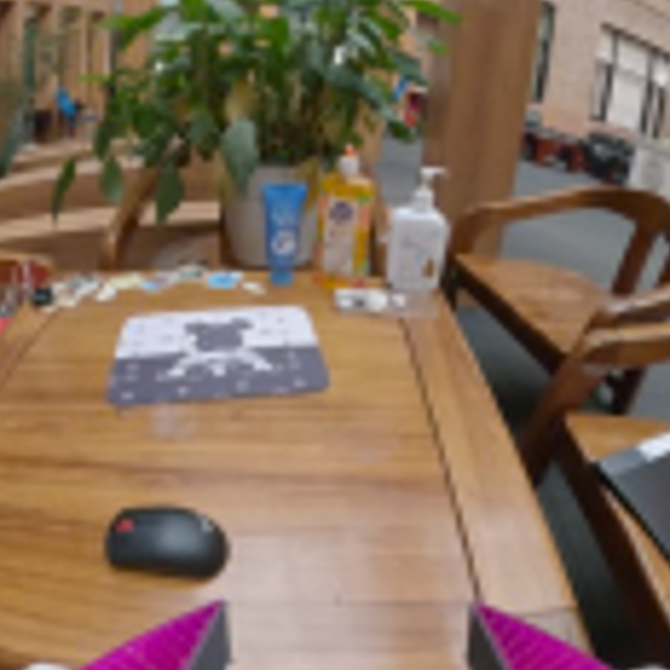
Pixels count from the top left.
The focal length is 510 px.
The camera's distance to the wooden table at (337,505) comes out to 414 millimetres.
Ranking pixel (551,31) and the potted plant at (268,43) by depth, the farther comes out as pixel (551,31).
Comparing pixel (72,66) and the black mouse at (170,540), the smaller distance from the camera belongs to the black mouse at (170,540).
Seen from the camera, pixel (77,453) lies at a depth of 440 millimetres.
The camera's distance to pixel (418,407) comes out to 544 millimetres.
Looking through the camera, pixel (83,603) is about 301 millimetres away.
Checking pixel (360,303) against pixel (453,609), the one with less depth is pixel (453,609).
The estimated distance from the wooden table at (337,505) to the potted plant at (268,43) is 1134 millimetres.
